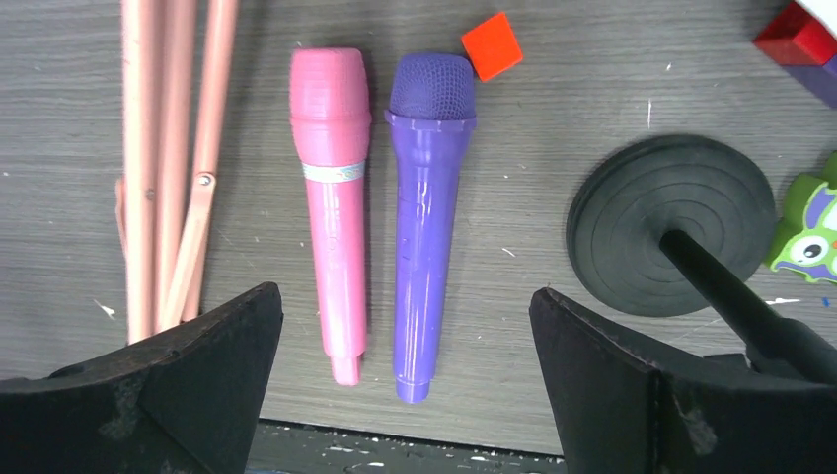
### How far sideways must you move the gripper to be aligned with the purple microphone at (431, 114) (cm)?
1.3 cm to the right

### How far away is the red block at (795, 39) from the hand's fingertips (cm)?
20.9 cm

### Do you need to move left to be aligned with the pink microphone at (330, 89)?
yes

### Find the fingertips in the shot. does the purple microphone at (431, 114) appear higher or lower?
higher

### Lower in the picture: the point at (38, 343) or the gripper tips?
the point at (38, 343)

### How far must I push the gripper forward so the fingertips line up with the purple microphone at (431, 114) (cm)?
10.4 cm

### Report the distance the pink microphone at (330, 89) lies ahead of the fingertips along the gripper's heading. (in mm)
120 mm

